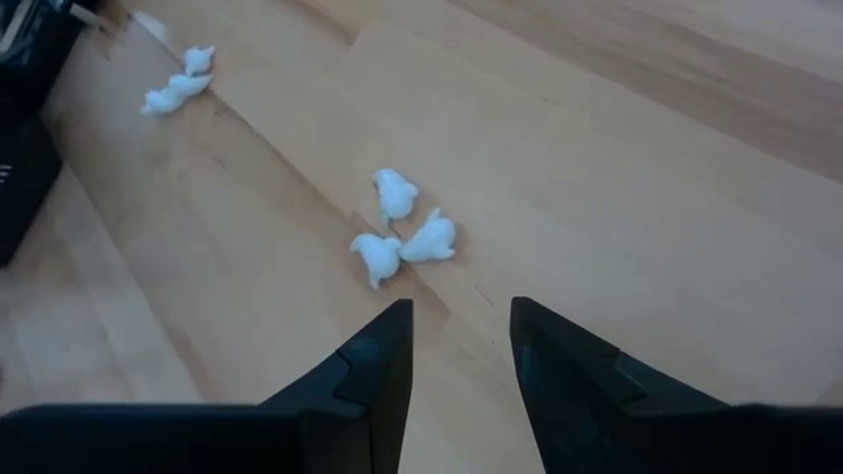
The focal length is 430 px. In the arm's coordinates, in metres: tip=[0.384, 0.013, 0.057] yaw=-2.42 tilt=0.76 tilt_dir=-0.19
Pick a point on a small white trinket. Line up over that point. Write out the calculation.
Small white trinket: at (376, 249)
Going straight down, the gripper lands at: (536, 319)
Error right in the image ≈ -0.066 m
Error up in the image ≈ 0.031 m
Image right, in the arm's axes = (cos(yaw), sin(yaw)) = (cos(-2.42), sin(-2.42)) = (-0.751, -0.661)
Image up, in the arm's axes = (-sin(yaw), cos(yaw)) = (0.661, -0.751)
Move = error right * image right + error up * image up = -0.066 * (-0.751, -0.661) + 0.031 * (0.661, -0.751) = (0.070, 0.020) m
Goal = tip + move = (0.384, 0.013) + (0.070, 0.020) = (0.454, 0.033) m
Distance to move = sqrt(0.070^2 + 0.020^2) = 0.073 m
Lined up to begin with (within 0.02 m)? 0.073 >= 0.02, so no
